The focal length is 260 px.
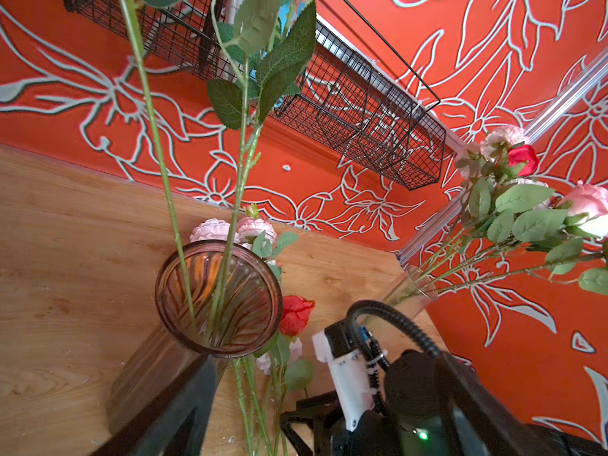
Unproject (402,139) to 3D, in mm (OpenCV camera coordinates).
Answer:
(233, -195, 577)

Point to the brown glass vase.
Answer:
(219, 297)

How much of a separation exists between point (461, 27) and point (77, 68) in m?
0.66

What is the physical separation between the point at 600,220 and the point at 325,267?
0.50 meters

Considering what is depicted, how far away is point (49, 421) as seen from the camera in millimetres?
273

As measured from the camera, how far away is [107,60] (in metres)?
0.40

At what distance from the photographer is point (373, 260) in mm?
804

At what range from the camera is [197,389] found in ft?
0.28

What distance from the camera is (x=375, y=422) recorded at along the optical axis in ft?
0.81

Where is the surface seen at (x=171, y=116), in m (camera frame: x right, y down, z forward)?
(-0.238, -0.190, 0.477)

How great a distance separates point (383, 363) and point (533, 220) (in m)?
0.31

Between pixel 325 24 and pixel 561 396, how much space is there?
878 millimetres

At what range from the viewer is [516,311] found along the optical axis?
645 mm

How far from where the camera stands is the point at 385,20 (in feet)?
1.41

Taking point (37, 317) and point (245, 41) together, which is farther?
point (37, 317)

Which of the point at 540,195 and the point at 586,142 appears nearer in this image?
the point at 540,195

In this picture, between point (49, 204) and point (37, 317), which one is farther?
point (49, 204)

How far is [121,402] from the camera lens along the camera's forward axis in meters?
0.27
